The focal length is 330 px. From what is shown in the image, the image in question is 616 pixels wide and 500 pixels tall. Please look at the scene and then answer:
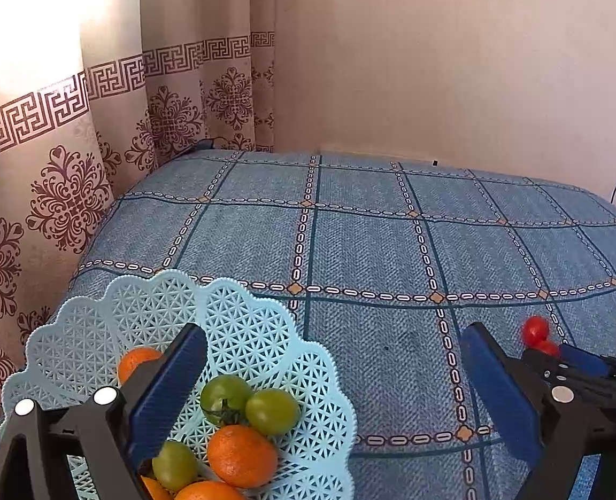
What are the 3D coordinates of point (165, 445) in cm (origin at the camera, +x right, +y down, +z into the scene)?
(-8.2, 11.0, 14.9)

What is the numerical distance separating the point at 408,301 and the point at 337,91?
2.945 feet

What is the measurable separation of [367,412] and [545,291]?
23.1 cm

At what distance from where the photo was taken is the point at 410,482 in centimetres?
16.0

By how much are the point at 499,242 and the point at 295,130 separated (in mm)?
889

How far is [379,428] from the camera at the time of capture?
189 mm

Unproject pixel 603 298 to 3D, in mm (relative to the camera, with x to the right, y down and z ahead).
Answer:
(328, 60, 255)

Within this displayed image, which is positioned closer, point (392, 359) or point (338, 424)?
point (338, 424)

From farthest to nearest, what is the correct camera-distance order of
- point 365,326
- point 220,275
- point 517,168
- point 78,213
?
point 517,168 → point 78,213 → point 220,275 → point 365,326

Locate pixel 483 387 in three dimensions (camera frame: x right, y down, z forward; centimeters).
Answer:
(5.5, 4.5, 8.8)

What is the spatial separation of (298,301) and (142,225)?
201mm

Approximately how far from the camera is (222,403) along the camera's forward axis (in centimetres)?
16.9

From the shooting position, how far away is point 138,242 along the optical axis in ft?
1.032

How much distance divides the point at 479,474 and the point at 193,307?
0.741 ft

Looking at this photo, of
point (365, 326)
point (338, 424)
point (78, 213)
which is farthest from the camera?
point (78, 213)

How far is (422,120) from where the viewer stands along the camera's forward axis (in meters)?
0.990

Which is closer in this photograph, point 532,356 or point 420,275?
point 532,356

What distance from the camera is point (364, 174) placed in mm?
460

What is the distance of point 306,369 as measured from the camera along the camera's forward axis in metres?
0.184

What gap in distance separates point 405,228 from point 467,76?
2.778ft

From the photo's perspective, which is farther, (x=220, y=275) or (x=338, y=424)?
(x=220, y=275)

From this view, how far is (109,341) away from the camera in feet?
0.658

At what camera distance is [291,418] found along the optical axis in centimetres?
16.4
